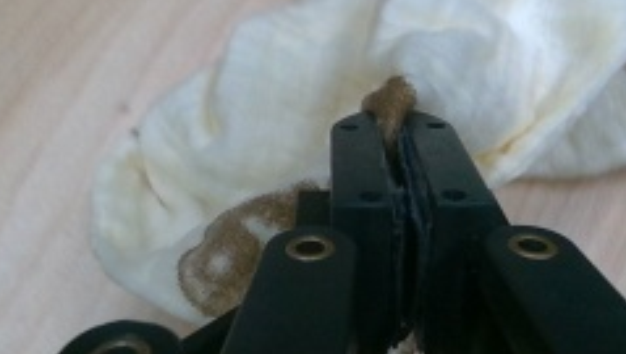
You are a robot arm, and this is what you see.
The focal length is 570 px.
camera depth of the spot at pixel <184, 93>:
16.9 centimeters
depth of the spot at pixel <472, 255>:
7.7 centimeters
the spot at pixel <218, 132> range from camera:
15.2 centimeters
